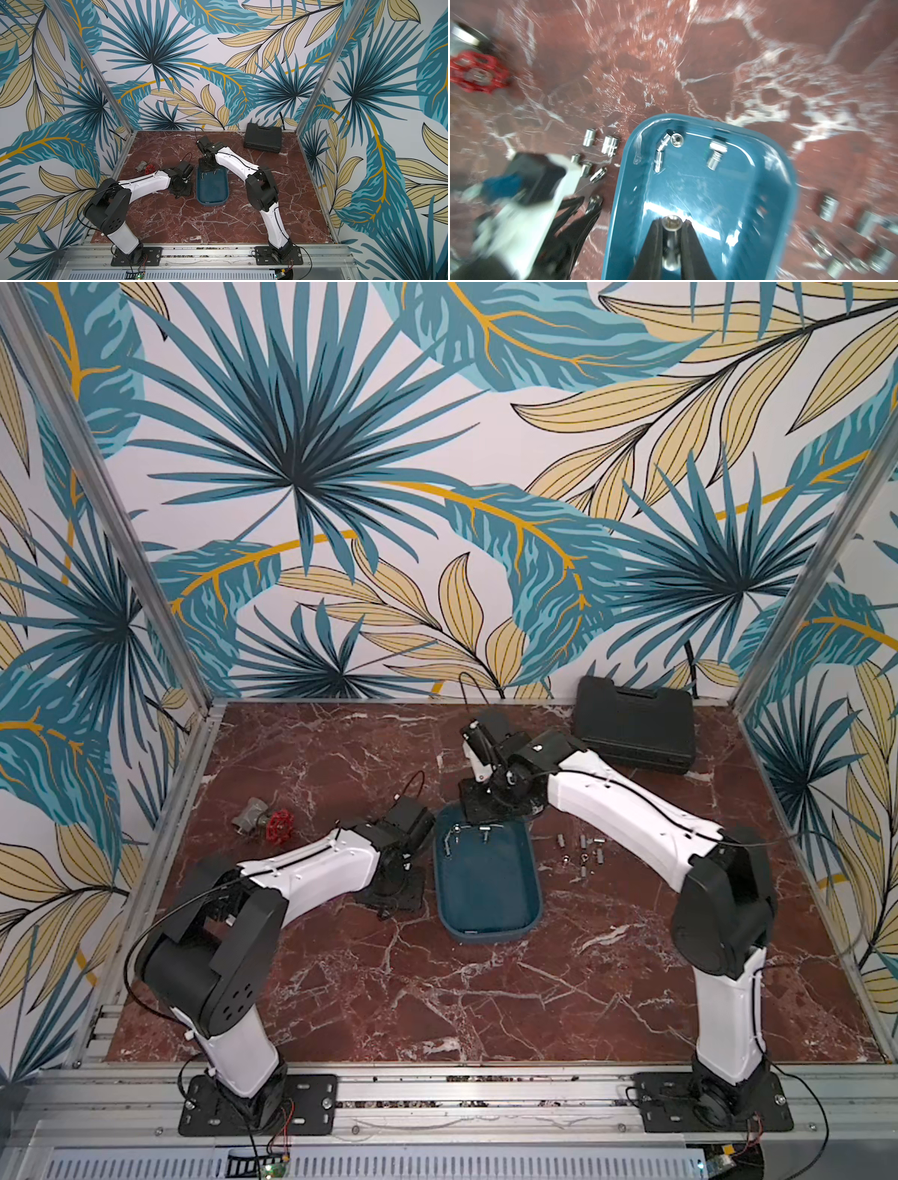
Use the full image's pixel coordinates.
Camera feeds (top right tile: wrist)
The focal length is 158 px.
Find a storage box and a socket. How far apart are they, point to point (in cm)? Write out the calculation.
Storage box: at (704, 189), depth ≈ 21.5 cm
Socket: at (670, 252), depth ≈ 7.8 cm
Difference across the image ≈ 4.9 cm
Depth difference = 21.5 − 7.8 = 13.7 cm
Total distance = √(difference across the image² + depth difference²) = √(4.9² + 13.7²) = 14.5 cm
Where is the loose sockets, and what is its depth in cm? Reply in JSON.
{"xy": [829, 208], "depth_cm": 18.0}
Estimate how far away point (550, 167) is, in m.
0.126
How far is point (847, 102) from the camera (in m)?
0.180
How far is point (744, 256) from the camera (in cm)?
18.9
